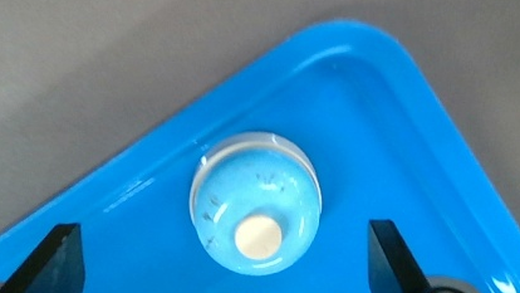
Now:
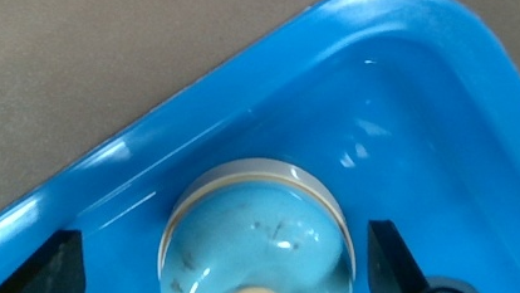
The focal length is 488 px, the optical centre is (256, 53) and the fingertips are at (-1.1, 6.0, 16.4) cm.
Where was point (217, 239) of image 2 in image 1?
[233, 186]
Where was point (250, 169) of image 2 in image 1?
[253, 141]
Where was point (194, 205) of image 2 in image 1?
[216, 164]
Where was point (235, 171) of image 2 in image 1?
[243, 143]
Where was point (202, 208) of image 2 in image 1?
[222, 166]
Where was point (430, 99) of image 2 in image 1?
[374, 94]
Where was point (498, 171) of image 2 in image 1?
[415, 141]
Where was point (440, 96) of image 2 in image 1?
[379, 92]
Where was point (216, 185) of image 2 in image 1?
[230, 151]
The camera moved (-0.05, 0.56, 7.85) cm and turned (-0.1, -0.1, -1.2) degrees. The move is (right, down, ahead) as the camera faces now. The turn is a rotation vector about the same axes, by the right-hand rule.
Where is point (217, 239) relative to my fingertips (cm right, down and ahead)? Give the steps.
Same point in image 1: (233, 186)
Lens distortion: small
Without the rotation = (233, 186) rotated by (0.1, 0.1, 1.2) degrees = (231, 185)
Parallax in y = 185 - 239 = -54 px
Pixels from centre = 185 - 53 = 132 px
Depth = (focal length · move down - pixels from centre · move ahead) / parallax = (488 · 0.56 - 132 · 7.85) / (-54) = (273.28 - 1036.2) / (-54) = -762.92 / (-54) = 14.1 cm
Right of the camera = (x - centre x) · depth / focal length = (217 - 256) · 14.1 / 488 = -1.1 cm
Down from the camera = (y - centre y) · depth / focal length = (239 - 53) · 14.1 / 488 = 5.4 cm
From the fingertips = (right, down, depth) - fingertips = (-1.1, 5.4, 14.1) - (-1.1, 6.0, 16.4) = (0.0, -0.6, -2.3) cm
Between the fingers? yes
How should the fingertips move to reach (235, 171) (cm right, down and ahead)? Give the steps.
Same point in image 1: (243, 143)
Lens distortion: small
Without the rotation = (243, 143) rotated by (0.1, 0.1, 1.2) degrees = (242, 142)
Parallax in y = 142 - 171 = -29 px
Pixels from centre = 142 - 53 = 89 px
Depth = (focal length · move down - pixels from centre · move ahead) / parallax = (488 · 0.56 - 89 · 7.85) / (-29) = (273.28 - 698.65) / (-29) = -425.37 / (-29) = 14.7 cm
Right of the camera = (x - centre x) · depth / focal length = (235 - 256) · 14.7 / 488 = -0.6 cm
Down from the camera = (y - centre y) · depth / focal length = (171 - 53) · 14.7 / 488 = 3.6 cm
From the fingertips = (right, down, depth) - fingertips = (-0.6, 3.6, 14.7) - (-1.1, 6.0, 16.4) = (0.5, -2.4, -1.7) cm
Between the fingers? no
